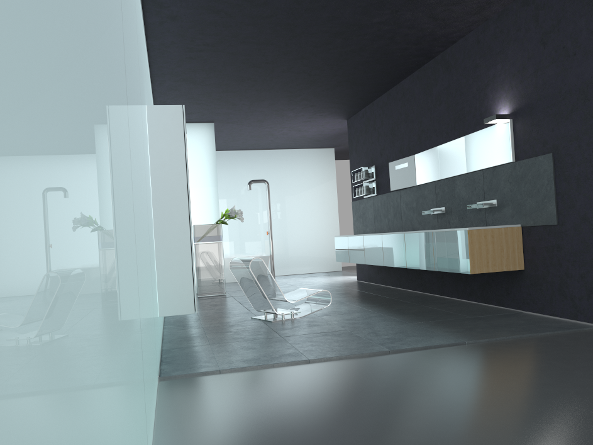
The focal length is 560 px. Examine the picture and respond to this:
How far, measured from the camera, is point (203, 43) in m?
7.59

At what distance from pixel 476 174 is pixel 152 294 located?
508cm

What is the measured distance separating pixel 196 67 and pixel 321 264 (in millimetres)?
9363

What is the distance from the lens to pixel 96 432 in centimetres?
110

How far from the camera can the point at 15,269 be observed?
1.98ft

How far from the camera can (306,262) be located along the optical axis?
16.8 m

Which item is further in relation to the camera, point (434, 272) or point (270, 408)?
point (434, 272)

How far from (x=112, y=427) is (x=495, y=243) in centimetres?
610

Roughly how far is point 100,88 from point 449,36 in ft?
23.7

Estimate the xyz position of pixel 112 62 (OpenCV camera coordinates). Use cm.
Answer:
(-66, -57, 200)

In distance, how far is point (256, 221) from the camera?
54.1ft

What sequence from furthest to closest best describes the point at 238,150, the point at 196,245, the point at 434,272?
the point at 238,150
the point at 196,245
the point at 434,272

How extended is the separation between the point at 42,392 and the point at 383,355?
4.58 meters

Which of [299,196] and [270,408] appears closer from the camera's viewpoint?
[270,408]

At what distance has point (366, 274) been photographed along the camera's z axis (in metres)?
12.4

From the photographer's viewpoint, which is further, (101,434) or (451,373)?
(451,373)

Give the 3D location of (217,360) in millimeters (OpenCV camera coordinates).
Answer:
(-730, 1281, 5173)

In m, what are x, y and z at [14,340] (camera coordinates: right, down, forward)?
(-0.29, 0.12, 0.58)

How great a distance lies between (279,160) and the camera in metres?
16.7

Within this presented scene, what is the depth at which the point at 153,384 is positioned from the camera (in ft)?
12.2

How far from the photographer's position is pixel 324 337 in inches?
237

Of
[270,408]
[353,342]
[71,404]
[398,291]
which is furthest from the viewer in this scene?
[398,291]

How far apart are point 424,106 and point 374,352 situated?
17.7 feet
